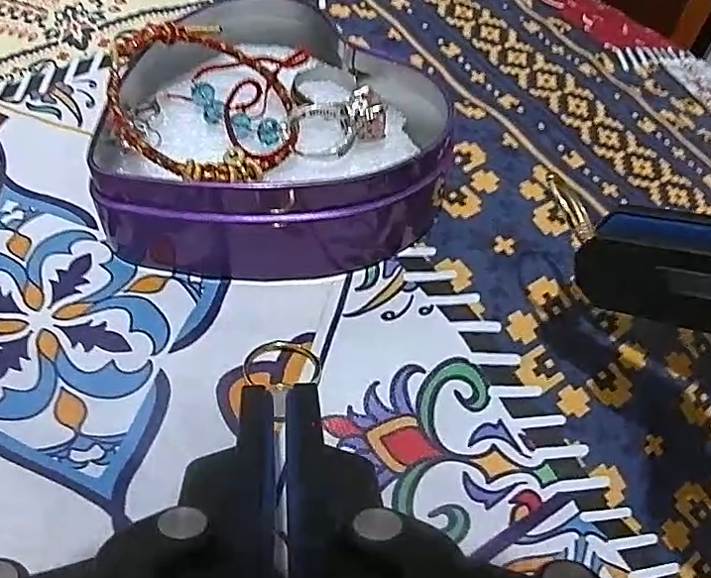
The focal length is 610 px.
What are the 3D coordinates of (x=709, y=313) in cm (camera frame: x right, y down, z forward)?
(7.2, 0.6, 10.9)

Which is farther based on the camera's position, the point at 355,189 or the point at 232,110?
the point at 232,110

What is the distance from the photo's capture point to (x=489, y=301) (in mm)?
164

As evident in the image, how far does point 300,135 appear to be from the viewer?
0.166 meters

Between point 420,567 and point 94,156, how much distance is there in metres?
0.122

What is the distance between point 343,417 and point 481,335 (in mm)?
43

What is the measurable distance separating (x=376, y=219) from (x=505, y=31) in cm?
14.4

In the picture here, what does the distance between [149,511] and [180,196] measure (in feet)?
0.243

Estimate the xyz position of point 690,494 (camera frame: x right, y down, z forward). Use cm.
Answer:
(9.1, 5.5, 13.9)

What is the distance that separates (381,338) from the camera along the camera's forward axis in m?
0.156

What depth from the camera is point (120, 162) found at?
144 mm

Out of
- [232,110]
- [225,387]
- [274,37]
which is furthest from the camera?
[274,37]

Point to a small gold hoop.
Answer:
[282, 358]

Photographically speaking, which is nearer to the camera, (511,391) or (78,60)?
(511,391)

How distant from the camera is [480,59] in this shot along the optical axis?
0.762 feet

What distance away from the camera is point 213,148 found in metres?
0.159

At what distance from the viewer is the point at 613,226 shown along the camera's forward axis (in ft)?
0.438

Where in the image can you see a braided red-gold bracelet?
(182, 88)

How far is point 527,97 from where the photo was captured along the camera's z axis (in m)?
0.221
